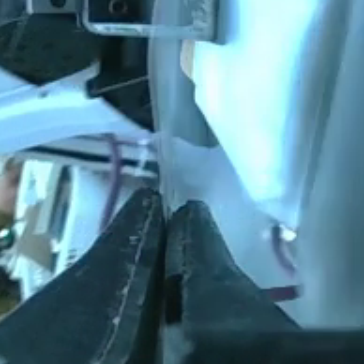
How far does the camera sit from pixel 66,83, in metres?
Around 0.473 metres.
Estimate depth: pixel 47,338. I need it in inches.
Around 3.2 inches.
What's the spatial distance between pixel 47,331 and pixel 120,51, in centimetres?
Around 37.9 centimetres.
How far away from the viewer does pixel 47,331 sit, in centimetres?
Around 8.4 centimetres.
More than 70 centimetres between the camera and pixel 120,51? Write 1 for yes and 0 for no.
0
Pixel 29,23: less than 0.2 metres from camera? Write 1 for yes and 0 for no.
0
